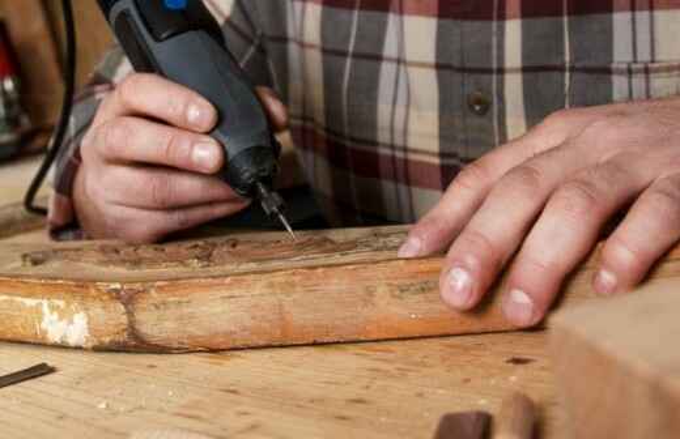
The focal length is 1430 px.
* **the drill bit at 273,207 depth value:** 24.9 inches
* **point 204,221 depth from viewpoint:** 27.7 inches
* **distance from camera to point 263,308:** 22.2 inches
